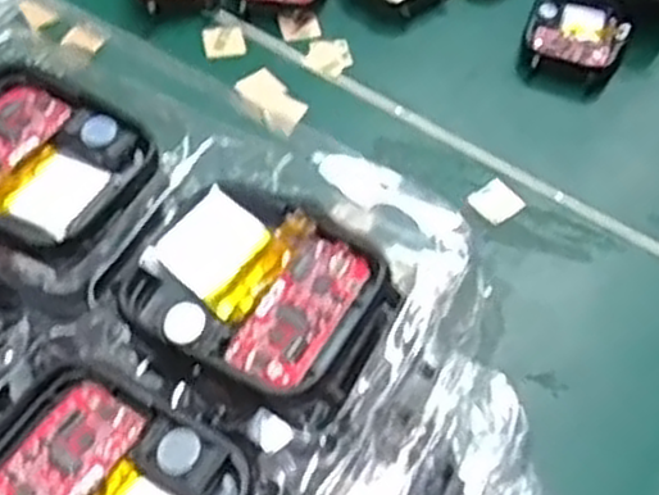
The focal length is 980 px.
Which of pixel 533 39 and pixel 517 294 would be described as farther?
pixel 533 39

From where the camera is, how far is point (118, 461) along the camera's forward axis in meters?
0.164

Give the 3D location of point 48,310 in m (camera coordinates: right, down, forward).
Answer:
(-0.051, 0.011, 0.176)

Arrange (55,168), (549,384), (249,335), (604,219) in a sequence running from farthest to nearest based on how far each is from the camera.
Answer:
(604,219)
(549,384)
(55,168)
(249,335)

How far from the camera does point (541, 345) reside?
1.049 ft

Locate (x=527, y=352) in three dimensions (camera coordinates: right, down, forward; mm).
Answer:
(64, 34, 319)

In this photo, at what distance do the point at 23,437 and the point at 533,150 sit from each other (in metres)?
0.246

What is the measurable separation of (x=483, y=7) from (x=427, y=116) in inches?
2.64

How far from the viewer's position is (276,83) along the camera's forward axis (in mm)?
375

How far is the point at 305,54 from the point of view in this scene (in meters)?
0.387

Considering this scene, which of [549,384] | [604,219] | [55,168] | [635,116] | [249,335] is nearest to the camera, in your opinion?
[249,335]

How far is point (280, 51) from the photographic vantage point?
0.385 metres

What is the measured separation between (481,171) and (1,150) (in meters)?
0.200

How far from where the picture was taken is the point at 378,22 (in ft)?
1.306

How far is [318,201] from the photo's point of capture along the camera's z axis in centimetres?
18.8

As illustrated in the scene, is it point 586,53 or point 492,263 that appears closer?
point 492,263

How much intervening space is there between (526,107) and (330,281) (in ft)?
0.714

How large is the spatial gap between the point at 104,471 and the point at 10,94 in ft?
0.289

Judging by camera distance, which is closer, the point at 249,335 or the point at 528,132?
the point at 249,335

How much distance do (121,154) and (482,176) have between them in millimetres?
184

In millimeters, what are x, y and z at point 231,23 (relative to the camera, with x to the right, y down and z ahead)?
(-39, -90, 391)

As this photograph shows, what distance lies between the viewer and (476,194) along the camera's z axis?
1.150 feet

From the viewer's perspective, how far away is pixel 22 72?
20.9 cm
